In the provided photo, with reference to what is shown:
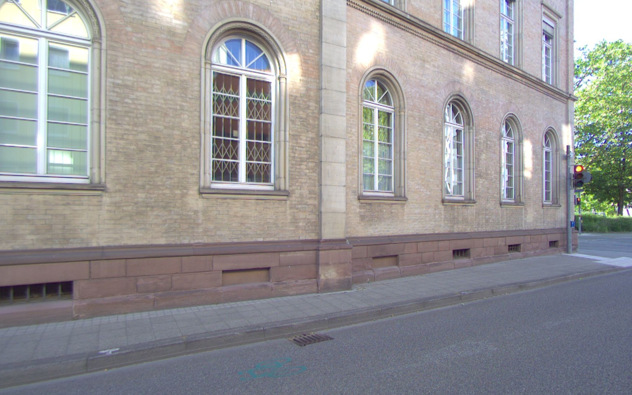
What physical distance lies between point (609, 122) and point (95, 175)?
3261cm

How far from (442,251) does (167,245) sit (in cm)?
676

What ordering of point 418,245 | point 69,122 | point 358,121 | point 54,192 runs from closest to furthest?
point 54,192
point 69,122
point 358,121
point 418,245

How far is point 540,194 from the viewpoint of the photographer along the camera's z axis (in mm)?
13675

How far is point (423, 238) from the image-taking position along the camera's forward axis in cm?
906

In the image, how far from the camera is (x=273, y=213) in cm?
654

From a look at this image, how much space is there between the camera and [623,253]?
1349cm

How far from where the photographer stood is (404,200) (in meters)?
8.80

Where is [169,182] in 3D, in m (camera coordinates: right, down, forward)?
(-2.29, -0.22, 5.79)

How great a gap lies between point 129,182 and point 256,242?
216 centimetres

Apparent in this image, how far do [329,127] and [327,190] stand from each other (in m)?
1.14

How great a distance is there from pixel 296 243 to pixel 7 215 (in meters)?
4.18

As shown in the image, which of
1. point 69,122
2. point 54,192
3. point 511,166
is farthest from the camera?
point 511,166

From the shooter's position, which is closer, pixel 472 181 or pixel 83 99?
pixel 83 99

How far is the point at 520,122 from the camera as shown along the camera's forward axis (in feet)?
40.4

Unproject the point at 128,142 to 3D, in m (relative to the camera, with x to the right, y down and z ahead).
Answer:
(-2.78, -0.78, 5.52)

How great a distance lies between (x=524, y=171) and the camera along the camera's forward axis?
41.0 ft

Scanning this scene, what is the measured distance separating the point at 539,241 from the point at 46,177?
14.1 metres

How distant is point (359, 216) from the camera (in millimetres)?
7917

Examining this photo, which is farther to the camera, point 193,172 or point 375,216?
point 375,216

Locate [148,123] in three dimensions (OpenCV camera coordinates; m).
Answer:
(-2.55, -1.08, 5.68)

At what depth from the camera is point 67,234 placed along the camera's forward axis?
5.16 m

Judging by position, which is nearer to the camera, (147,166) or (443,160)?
(147,166)
